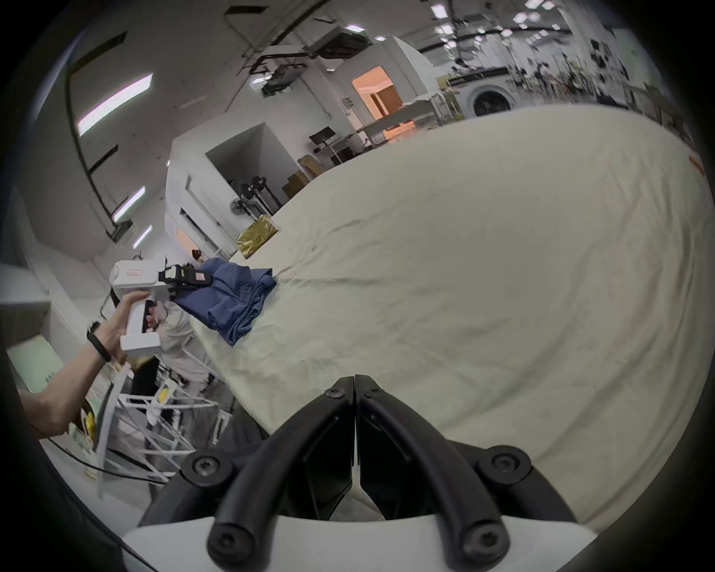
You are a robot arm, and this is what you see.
<question>Please estimate how far the shirt at x=232, y=299 lies from the spot at pixel x=206, y=181. Answer in centimeters.</question>
<answer>480.0</answer>
<question>What's the depth to the shirt at x=232, y=299? Answer in centimeters.</question>
<answer>37.2</answer>
<question>For the spot at pixel x=205, y=426 and the spot at pixel x=226, y=161, whose distance to the camera is larger?</question>
<answer>spot at pixel x=226, y=161</answer>
<question>how far is the spot at pixel x=280, y=130 from the spot at pixel x=205, y=426 in real life
Answer in centimeters.</question>
<answer>618.6</answer>
